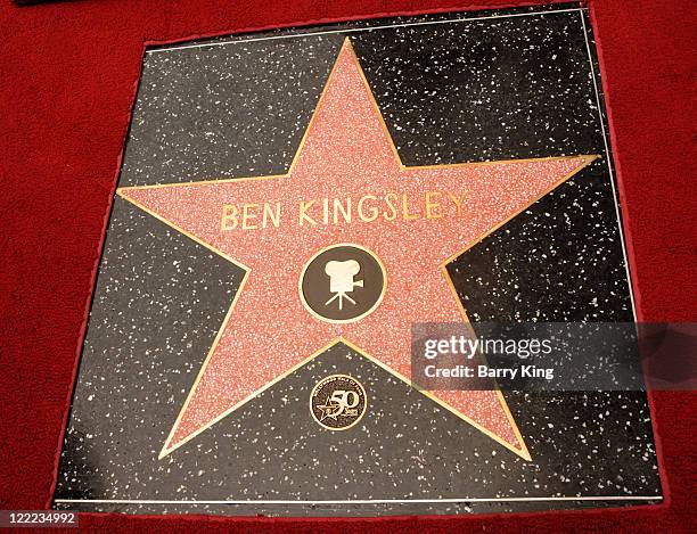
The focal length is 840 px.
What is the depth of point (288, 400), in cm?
131.4
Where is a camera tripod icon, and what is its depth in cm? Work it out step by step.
Location: (342, 280)
Edges: (339, 309), (346, 260)
Size in pixels = sqrt((346 - 339)**2 + (309 - 260)**2) = 49 px
Real size ~ 8.2 cm
Depth = focal length * real size / size in pixels = 840 * 8.2 / 49 = 140.6 cm
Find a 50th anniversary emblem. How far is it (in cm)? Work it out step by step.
Location: (338, 402)
Edges: (310, 412), (365, 391)
Size in pixels = sqrt((365 - 310)**2 + (412 - 391)**2) = 59 px
Real size ~ 9.1 cm
Depth = focal length * real size / size in pixels = 840 * 9.1 / 59 = 129.6 cm
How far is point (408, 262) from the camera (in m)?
1.386
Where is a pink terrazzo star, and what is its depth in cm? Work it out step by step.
Location: (395, 241)
Edges: (163, 446), (593, 156)
Size in pixels = sqrt((593 - 163)**2 + (446 - 156)**2) = 519 px
Real size ~ 87.5 cm
Depth = focal length * real size / size in pixels = 840 * 87.5 / 519 = 141.6 cm
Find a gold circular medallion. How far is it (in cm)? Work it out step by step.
Location: (342, 284)
Edges: (300, 296), (384, 270)
Size in pixels = sqrt((384 - 300)**2 + (296 - 270)**2) = 88 px
Real size ~ 14.5 cm
Depth = focal length * real size / size in pixels = 840 * 14.5 / 88 = 138.4 cm
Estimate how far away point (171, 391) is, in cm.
134.6
